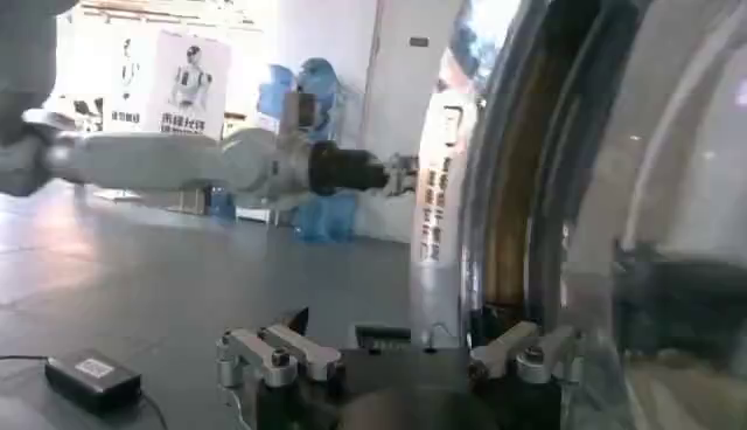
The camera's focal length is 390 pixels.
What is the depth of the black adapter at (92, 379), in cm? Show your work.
True size ≈ 9.7 cm
Opposite edges: (79, 404), (105, 357)
Apparent size = √((105 − 79)² + (404 − 357)²) = 54 px
Depth = focal length × true size ÷ apparent size = 390 × 9.7 ÷ 54 = 70.1 cm
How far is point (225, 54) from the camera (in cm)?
197.0
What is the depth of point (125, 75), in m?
1.936
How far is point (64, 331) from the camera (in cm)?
87.7
